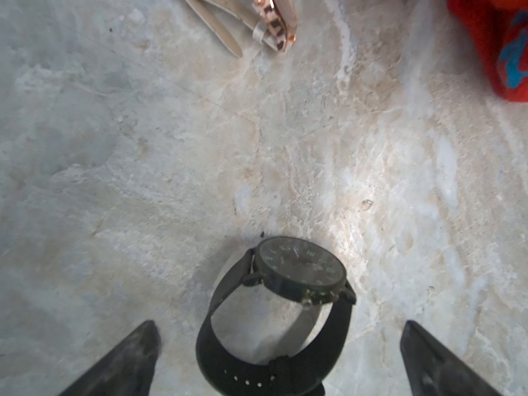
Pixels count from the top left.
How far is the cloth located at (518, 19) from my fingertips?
0.160 m
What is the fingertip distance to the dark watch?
0.024 m
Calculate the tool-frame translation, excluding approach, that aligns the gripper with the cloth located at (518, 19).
right: 0.105 m, up: 0.100 m
